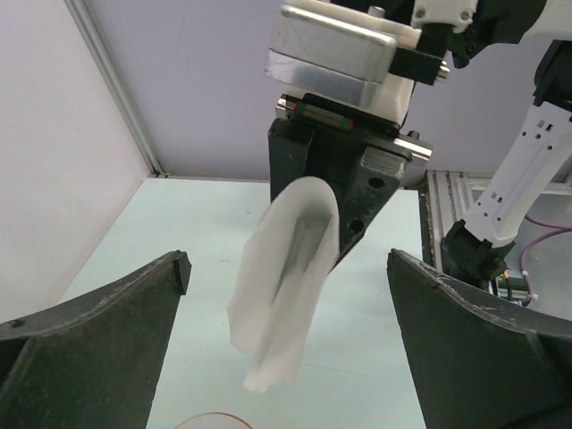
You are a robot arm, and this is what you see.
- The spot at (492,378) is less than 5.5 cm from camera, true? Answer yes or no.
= No.
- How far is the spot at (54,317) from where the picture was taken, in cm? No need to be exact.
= 8
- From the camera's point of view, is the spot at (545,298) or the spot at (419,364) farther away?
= spot at (545,298)
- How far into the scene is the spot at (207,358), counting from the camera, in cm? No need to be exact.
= 58
